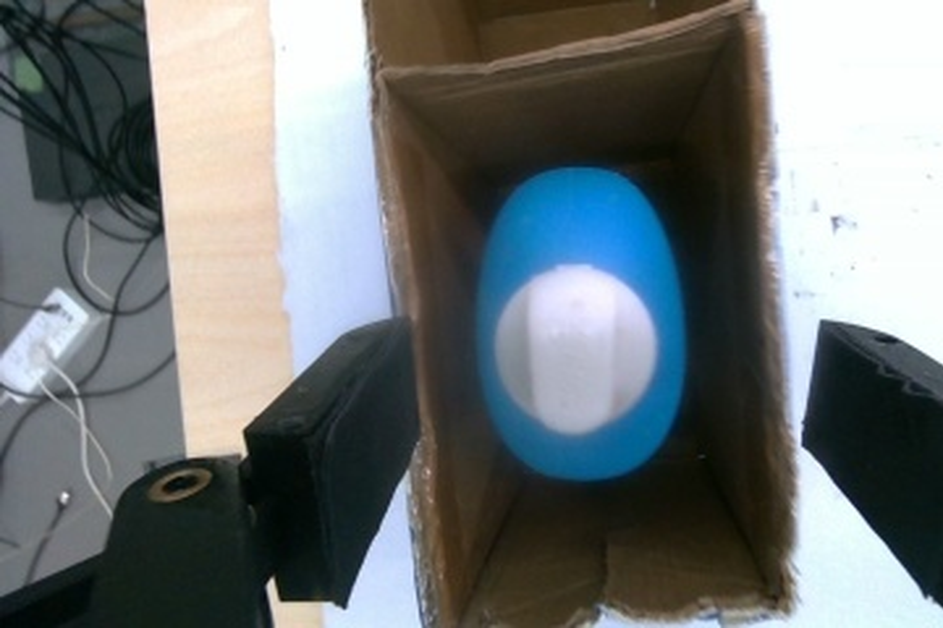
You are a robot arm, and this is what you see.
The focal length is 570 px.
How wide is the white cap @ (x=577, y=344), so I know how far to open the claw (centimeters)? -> 3.2 cm.
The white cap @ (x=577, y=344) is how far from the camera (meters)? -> 0.107 m.
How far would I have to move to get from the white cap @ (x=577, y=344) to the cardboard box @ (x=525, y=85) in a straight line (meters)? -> 0.087 m.
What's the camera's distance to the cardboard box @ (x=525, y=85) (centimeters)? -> 15.8 cm.
